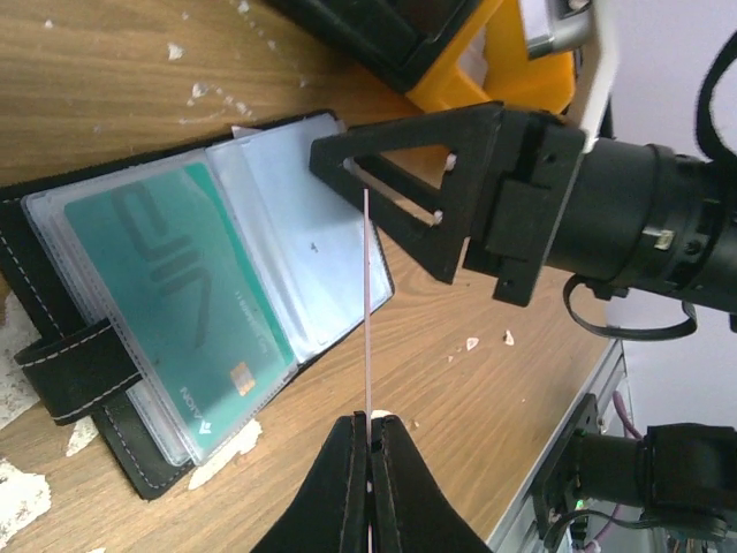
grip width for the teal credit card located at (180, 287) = 5.2 cm
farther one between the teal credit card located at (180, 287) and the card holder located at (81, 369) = the teal credit card
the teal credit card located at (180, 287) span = 9.0 cm
